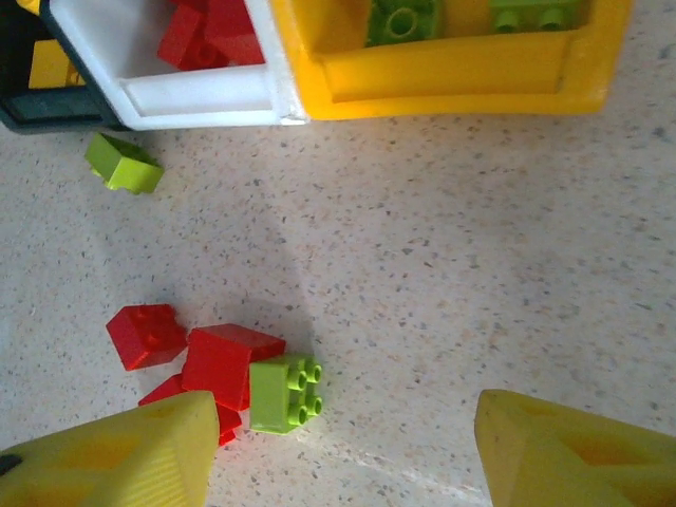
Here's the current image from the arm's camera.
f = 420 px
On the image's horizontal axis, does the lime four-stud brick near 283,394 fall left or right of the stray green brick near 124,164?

right

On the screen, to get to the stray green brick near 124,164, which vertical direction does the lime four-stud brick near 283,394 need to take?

up

